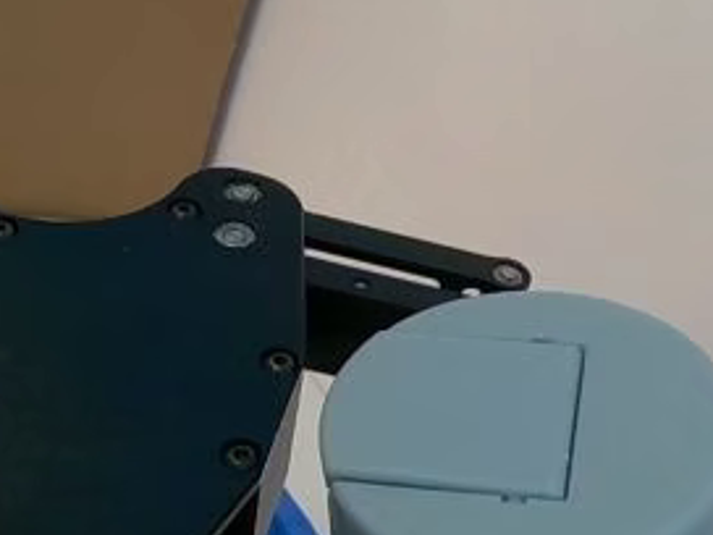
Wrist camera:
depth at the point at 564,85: 547 millimetres
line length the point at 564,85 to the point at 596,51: 26 millimetres
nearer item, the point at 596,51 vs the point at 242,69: The point at 596,51
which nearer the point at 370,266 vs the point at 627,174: The point at 370,266
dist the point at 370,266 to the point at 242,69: 682 millimetres
